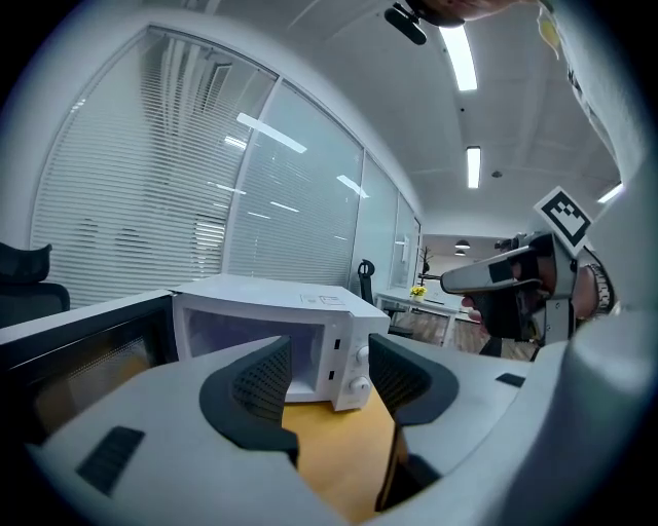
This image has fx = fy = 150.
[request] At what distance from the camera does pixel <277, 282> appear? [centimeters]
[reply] 50.0 centimeters.
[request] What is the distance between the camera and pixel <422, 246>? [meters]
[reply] 4.444 meters.
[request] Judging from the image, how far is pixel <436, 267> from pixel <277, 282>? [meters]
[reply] 5.595 meters.
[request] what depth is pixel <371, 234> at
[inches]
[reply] 71.9 inches.
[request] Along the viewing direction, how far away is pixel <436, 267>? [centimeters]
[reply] 459.5 centimeters.
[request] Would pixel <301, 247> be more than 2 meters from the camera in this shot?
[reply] No.
